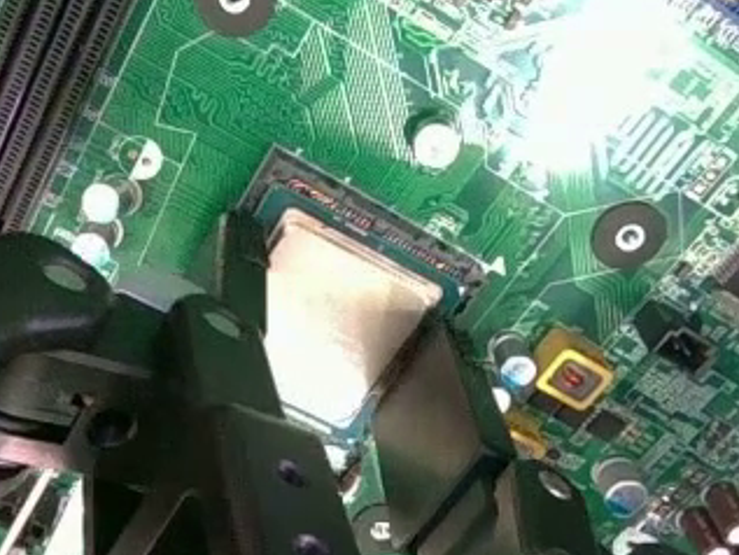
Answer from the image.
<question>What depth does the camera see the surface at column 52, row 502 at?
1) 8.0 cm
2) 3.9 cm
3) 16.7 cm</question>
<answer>3</answer>
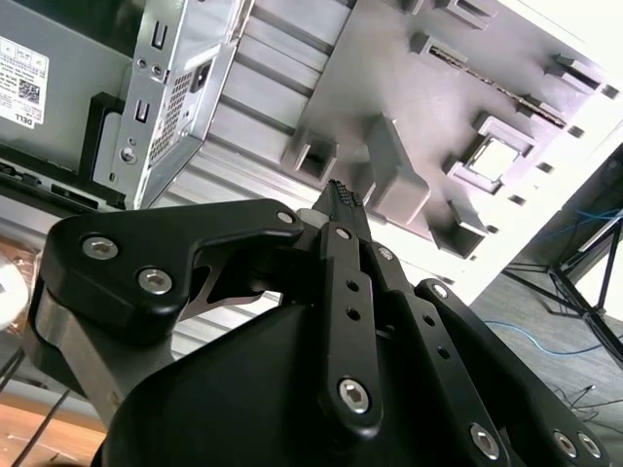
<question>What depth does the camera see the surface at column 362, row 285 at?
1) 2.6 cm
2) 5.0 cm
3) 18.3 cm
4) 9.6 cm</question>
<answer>4</answer>
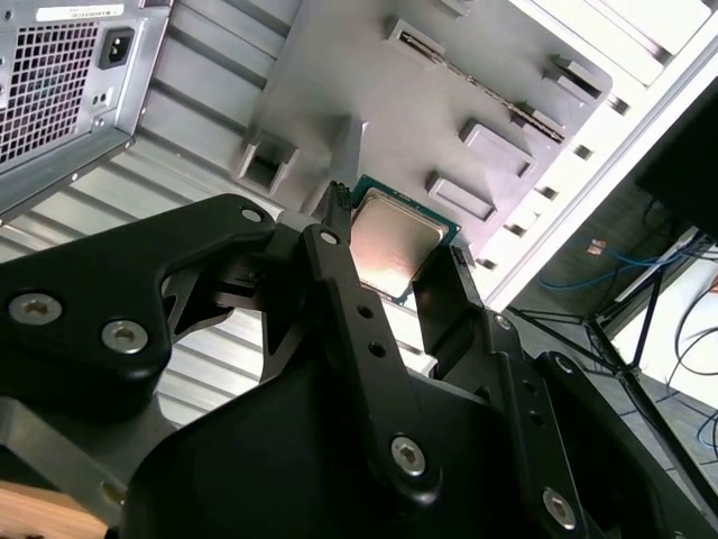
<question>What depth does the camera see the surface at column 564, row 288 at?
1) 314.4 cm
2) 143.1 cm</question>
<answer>2</answer>
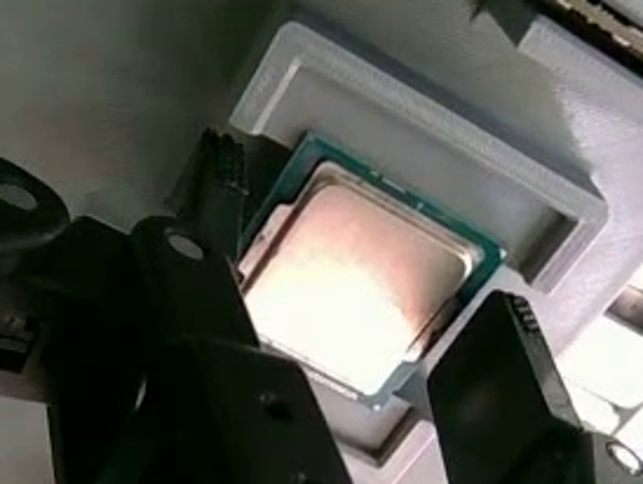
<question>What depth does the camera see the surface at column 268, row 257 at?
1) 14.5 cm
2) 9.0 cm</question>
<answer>1</answer>
